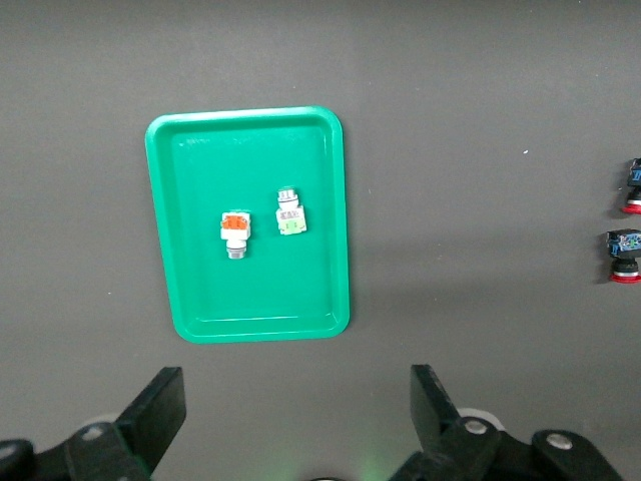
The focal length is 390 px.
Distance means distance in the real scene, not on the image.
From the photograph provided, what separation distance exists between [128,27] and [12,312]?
46.5 cm

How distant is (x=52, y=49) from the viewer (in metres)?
0.51

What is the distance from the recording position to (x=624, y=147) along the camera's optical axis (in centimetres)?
54.3

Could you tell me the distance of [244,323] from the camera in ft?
1.96

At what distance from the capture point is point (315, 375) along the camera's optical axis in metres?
0.63

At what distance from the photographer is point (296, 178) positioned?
55.4 cm

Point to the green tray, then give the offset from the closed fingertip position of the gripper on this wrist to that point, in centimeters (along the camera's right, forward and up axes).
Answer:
(301,282), offset (-2.2, 42.6, 0.6)

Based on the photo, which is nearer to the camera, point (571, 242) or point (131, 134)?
point (131, 134)

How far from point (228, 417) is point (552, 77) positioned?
0.71m

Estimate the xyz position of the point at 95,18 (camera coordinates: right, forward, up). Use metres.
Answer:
(-0.298, 0.504, 0.296)

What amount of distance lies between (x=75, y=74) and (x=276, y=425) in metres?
0.61

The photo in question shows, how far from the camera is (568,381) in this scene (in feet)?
2.07

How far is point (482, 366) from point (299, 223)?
0.38m

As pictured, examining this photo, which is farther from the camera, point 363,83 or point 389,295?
point 389,295

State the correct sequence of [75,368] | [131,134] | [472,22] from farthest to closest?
1. [75,368]
2. [131,134]
3. [472,22]

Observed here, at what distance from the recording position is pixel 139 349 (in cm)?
61.8

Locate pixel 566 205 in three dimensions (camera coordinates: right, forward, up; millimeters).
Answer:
(355, 563, 57)

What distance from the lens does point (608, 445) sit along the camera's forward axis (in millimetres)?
661
